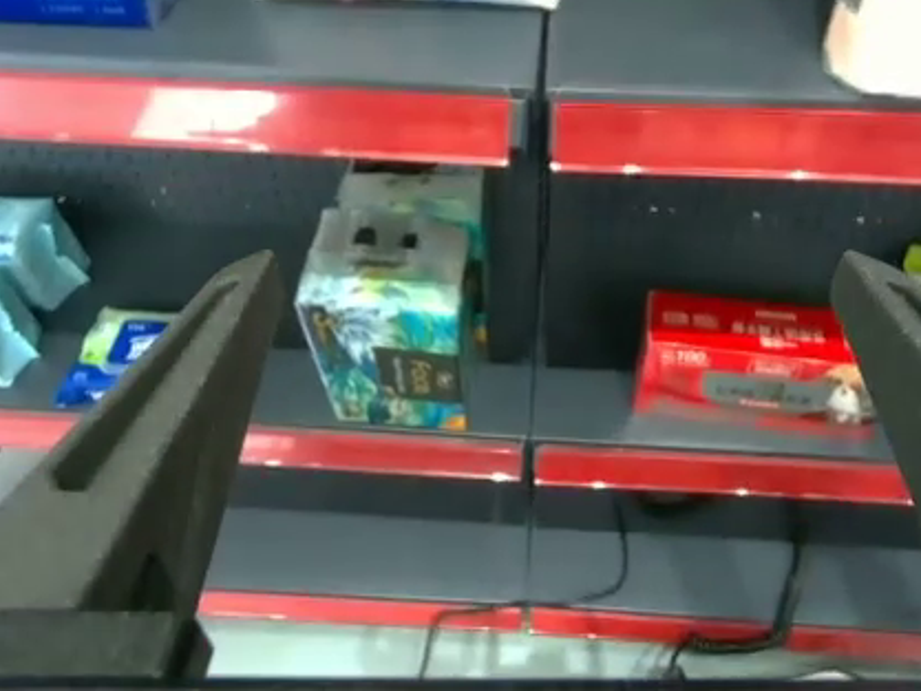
Question: Would shoving the red box seen at [740, 358] leftward bring it closer to the middle of the picture? Return JSON.
Answer: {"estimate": "yes"}

Question: Suppose two grippers wait at opposite side edges of the image. Which one, left or right, has the shorter reach to the red box seen at [740, 358]? Return JSON.
Answer: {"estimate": "right"}

